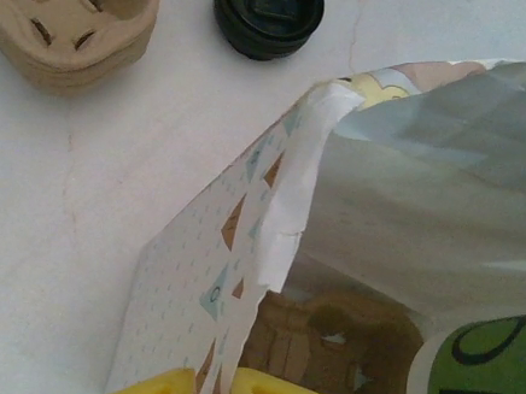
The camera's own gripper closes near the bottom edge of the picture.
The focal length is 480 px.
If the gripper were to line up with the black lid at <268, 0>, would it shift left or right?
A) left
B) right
B) right
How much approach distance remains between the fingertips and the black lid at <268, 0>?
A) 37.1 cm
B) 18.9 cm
A) 37.1 cm
